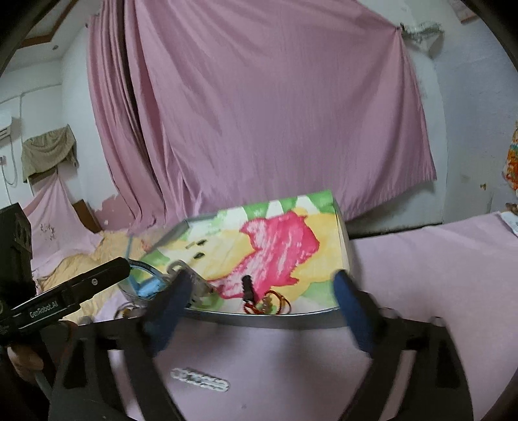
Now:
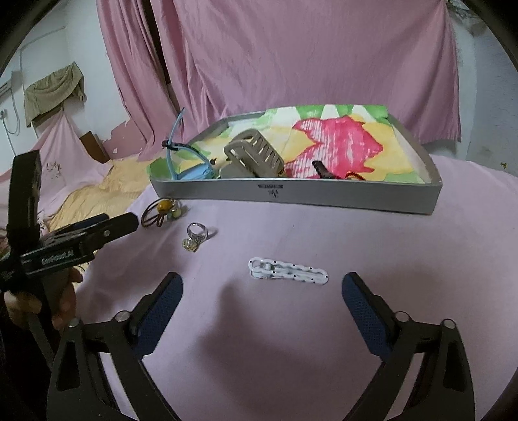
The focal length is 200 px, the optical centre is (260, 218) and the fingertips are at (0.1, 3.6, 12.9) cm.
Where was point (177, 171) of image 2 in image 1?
[138, 280]
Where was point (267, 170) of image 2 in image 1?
[200, 290]
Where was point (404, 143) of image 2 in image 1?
[341, 236]
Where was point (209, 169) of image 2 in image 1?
[161, 283]
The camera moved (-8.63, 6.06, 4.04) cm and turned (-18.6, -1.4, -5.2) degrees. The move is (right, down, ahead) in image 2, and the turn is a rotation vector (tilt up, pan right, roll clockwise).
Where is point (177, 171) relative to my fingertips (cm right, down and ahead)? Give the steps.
Same point in image 1: (138, 280)
Lens distortion: too large to triangulate
Depth by eye: about 28.8 cm
Right of the camera: about -13.0 cm
Down from the camera: about -7.3 cm
From the fingertips = (right, down, depth) - fingertips = (-13.0, -7.3, 28.8) - (0.1, 3.6, 12.9) = (-13.1, -10.9, 15.9) cm
Is that point where the fingertips would close? no
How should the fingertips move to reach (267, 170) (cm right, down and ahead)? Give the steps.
Same point in image 1: (200, 290)
Lens distortion: too large to triangulate
Depth by eye: about 19.6 cm
Right of the camera = (x - centre x) * depth / focal length = (267 - 260) * 19.6 / 200 = 0.7 cm
Down from the camera = (y - centre y) * depth / focal length = (170 - 218) * 19.6 / 200 = -4.7 cm
From the fingertips = (right, down, depth) - fingertips = (0.7, -4.7, 19.6) - (0.1, 3.6, 12.9) = (0.6, -8.3, 6.7) cm
Is that point where the fingertips would close? no
